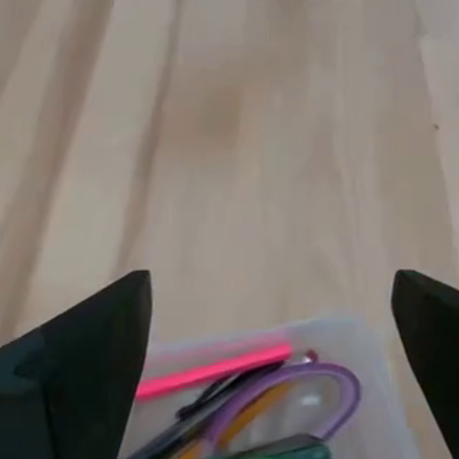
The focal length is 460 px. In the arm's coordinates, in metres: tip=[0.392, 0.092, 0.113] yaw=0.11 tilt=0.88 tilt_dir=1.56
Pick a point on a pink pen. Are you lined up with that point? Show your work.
Pink pen: at (173, 383)
Spot straight below the gripper: (213, 372)
Error right in the image ≈ -0.017 m
Error up in the image ≈ -0.005 m
Image right, in the arm's axes = (cos(yaw), sin(yaw)) = (cos(0.11), sin(0.11)) = (0.994, 0.110)
Image up, in the arm's axes = (-sin(yaw), cos(yaw)) = (-0.110, 0.994)
Move = error right * image right + error up * image up = -0.017 * (0.994, 0.110) + (-0.005) * (-0.110, 0.994) = (-0.016, -0.007) m
Target = tip + move = (0.392, 0.092) + (-0.016, -0.007) = (0.376, 0.085) m
Distance to move = sqrt((-0.016)^2 + (-0.007)^2) = 0.017 m
Lined up (within 0.02 m)? 0.017 < 0.02, so yes
